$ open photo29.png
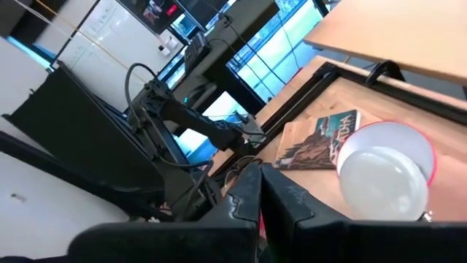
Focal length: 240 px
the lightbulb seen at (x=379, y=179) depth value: 0.3m
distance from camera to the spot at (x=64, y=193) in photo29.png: 2.6m
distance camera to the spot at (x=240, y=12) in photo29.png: 1.1m
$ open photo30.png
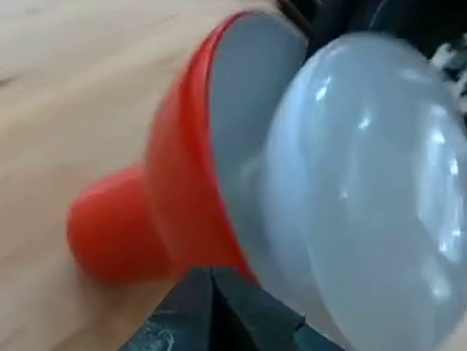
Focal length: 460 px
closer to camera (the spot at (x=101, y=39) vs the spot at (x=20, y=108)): the spot at (x=20, y=108)
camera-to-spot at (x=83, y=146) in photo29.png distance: 2.5m
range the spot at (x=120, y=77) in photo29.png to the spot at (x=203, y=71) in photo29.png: 2.1m
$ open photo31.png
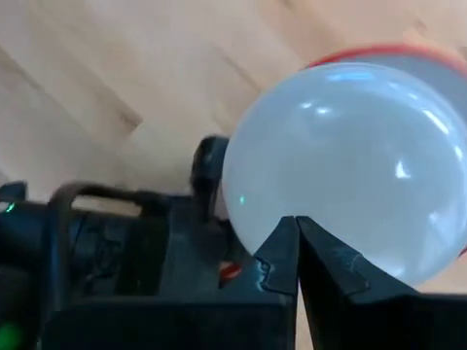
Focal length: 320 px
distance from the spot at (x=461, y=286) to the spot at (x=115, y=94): 0.3m
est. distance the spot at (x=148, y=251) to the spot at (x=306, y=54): 0.2m
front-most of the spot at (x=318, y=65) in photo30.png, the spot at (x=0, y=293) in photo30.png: the spot at (x=318, y=65) in photo30.png
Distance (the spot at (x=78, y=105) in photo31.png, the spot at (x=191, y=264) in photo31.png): 0.2m
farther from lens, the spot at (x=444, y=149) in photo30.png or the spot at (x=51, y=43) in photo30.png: the spot at (x=51, y=43) in photo30.png
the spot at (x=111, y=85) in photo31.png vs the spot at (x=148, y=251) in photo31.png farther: the spot at (x=111, y=85) in photo31.png
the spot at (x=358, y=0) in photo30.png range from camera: 0.2m
